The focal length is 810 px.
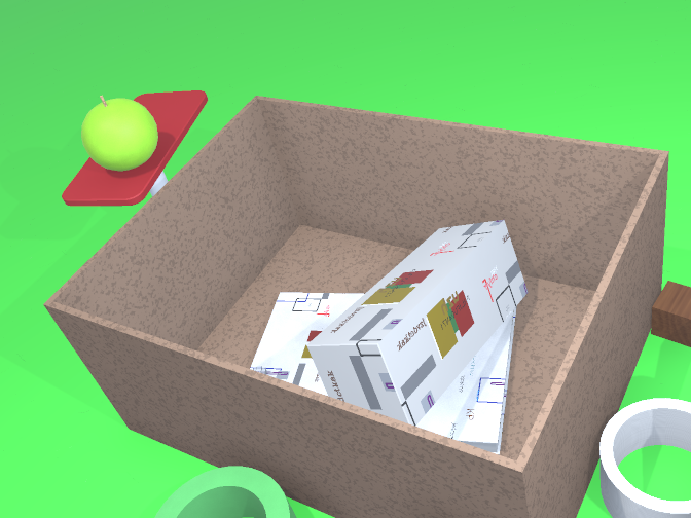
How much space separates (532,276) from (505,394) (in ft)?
0.47

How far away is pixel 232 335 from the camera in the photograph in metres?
0.81

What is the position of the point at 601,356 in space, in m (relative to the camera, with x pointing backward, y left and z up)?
(-0.555, -0.176, -0.067)

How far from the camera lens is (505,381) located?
2.279 feet

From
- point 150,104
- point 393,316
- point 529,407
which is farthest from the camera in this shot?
point 150,104

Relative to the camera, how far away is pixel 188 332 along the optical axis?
793mm

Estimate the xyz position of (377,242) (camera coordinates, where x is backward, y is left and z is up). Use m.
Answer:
(-0.866, -0.035, 0.018)

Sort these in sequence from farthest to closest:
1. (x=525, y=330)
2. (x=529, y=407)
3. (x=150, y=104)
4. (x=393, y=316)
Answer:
(x=150, y=104), (x=525, y=330), (x=529, y=407), (x=393, y=316)

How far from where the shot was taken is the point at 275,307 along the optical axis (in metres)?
0.80

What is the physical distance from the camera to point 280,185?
870 millimetres

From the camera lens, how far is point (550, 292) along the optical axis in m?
0.76

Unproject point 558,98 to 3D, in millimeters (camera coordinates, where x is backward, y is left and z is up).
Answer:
(-990, -262, 198)

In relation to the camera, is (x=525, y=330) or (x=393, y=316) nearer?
(x=393, y=316)

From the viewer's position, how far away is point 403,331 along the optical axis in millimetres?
590

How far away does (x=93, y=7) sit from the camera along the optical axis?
1.54m

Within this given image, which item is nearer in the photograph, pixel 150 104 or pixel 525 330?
pixel 525 330

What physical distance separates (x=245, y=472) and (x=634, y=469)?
30.0cm

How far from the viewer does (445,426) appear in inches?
25.90

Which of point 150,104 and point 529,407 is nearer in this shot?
point 529,407

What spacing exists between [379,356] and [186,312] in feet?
0.91

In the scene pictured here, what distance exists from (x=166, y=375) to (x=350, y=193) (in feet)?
0.99

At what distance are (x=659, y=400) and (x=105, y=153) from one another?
0.50 metres

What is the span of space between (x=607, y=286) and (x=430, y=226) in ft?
0.97
